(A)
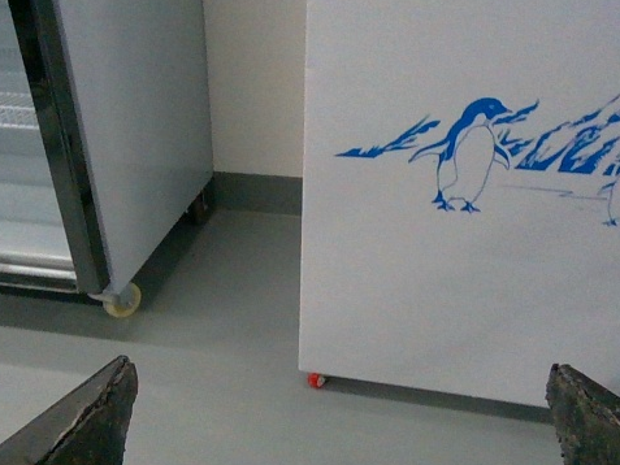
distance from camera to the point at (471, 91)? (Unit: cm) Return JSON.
{"answer_cm": 48.6}
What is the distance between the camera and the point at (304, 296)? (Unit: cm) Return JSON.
{"answer_cm": 63.1}
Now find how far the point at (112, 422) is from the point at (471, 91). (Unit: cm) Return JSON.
{"answer_cm": 46.7}
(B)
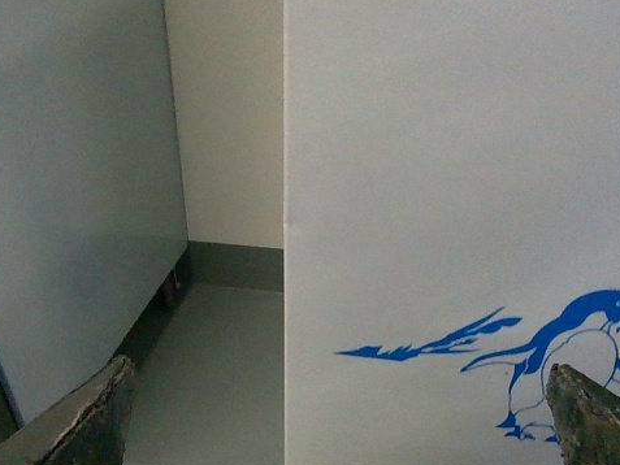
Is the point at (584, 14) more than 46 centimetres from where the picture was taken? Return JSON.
{"answer": false}
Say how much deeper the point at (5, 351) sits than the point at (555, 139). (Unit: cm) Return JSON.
{"answer_cm": 28.0}
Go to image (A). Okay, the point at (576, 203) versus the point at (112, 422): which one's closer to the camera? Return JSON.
{"answer": "point at (112, 422)"}
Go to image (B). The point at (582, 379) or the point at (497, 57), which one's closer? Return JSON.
{"answer": "point at (582, 379)"}
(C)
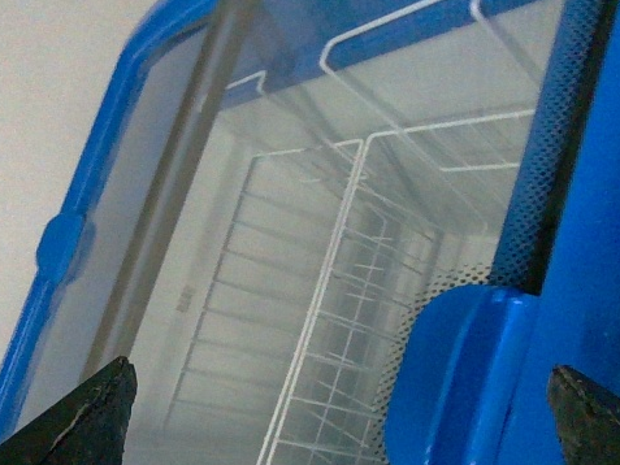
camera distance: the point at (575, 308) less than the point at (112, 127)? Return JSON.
{"answer": true}
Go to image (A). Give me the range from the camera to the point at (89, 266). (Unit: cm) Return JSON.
{"answer_cm": 74.1}
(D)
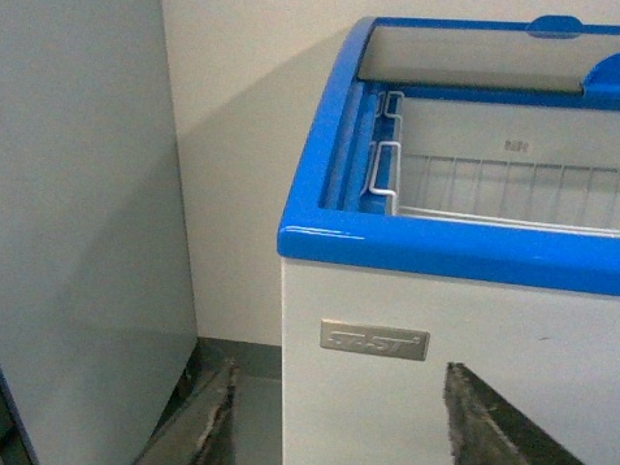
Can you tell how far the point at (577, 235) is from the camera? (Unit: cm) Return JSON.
{"answer_cm": 31.0}
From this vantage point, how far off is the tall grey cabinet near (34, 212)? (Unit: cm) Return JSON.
{"answer_cm": 56.4}
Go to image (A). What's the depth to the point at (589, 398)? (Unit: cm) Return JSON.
{"answer_cm": 8.7}
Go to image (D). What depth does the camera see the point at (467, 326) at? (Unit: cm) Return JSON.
{"answer_cm": 32.8}
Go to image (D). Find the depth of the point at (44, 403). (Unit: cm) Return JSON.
{"answer_cm": 60.7}
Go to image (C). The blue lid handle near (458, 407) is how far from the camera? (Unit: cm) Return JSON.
{"answer_cm": 16.0}
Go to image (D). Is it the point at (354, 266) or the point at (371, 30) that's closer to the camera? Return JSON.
{"answer": "point at (354, 266)"}
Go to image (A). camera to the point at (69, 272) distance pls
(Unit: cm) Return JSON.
{"answer_cm": 83.2}
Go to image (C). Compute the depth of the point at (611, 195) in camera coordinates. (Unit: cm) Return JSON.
{"answer_cm": 16.5}
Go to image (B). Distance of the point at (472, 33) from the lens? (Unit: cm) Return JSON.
{"answer_cm": 23.7}
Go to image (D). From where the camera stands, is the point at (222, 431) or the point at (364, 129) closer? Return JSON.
{"answer": "point at (222, 431)"}
